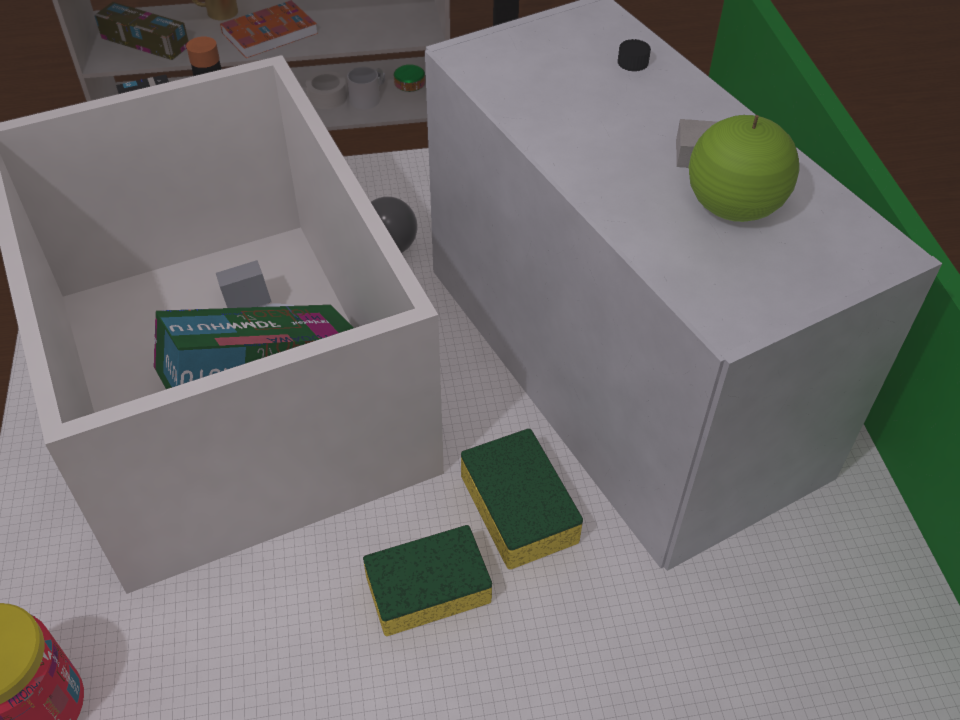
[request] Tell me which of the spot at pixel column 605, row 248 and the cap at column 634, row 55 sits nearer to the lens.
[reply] The spot at pixel column 605, row 248
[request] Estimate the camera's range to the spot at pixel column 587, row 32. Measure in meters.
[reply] About 0.941 metres
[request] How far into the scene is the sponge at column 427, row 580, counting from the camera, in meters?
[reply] About 0.842 metres
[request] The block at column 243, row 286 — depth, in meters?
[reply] About 1.039 metres
